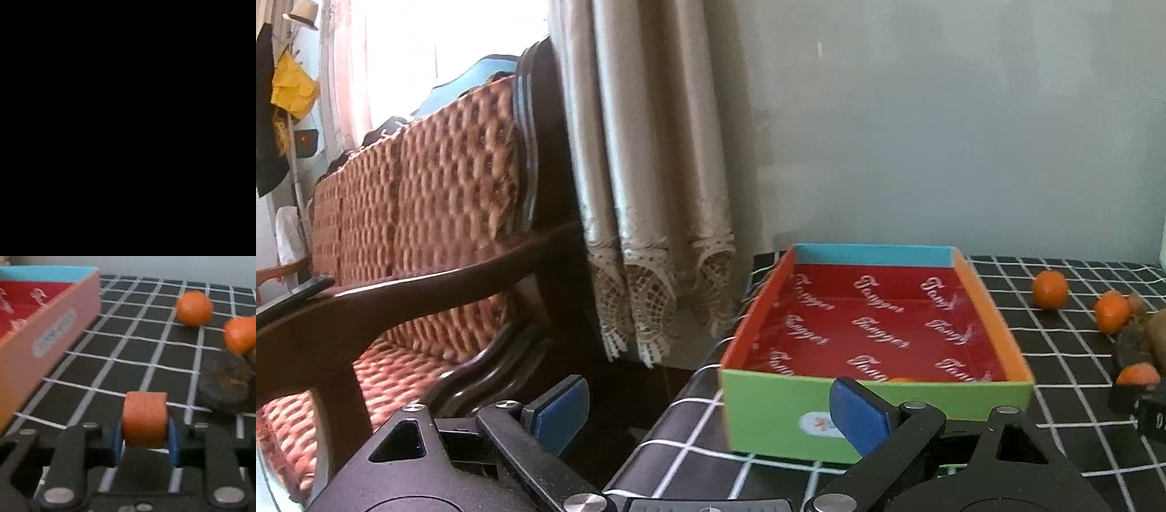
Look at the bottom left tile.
What would you say the width of the mandarins seen at [193, 309] is? Report lengths in cm. Answer in JSON.
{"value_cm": 4.2}
camera to the orange chunk seen at [145, 418] distance pls
Report lengths in cm. Answer in JSON.
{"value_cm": 11.3}
Is the dark fruit seen at [224, 382] small enough across to fit a 2.4cm opening? Answer in JSON.
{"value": false}
